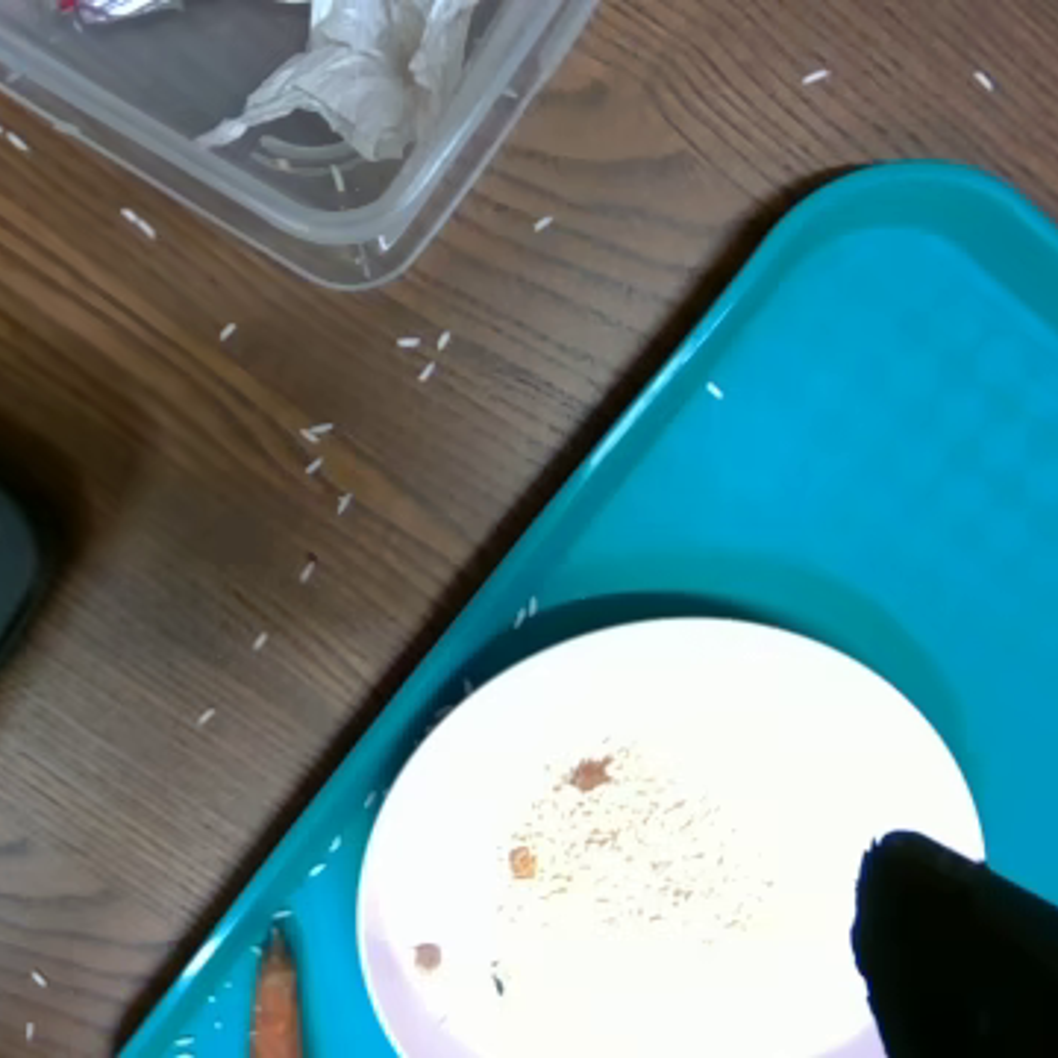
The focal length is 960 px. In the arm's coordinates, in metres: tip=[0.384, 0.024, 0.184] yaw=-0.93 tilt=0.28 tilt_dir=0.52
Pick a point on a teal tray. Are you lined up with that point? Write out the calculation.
Teal tray: pixel (974, 474)
Spot straight below the gripper: (379, 529)
Error right in the image ≈ 0.174 m
Error up in the image ≈ 0.019 m
Image right, in the arm's axes = (cos(yaw), sin(yaw)) = (cos(-0.93), sin(-0.93)) = (0.598, -0.802)
Image up, in the arm's axes = (-sin(yaw), cos(yaw)) = (0.802, 0.598)
Move = error right * image right + error up * image up = 0.174 * (0.598, -0.802) + 0.019 * (0.802, 0.598) = (0.119, -0.128) m
New position = tip + move = (0.384, 0.024) + (0.119, -0.128) = (0.503, -0.104) m
Length of the move = sqrt(0.119^2 + (-0.128)^2) = 0.175 m
Lined up (within 0.02 m)? 0.175 >= 0.02, so no
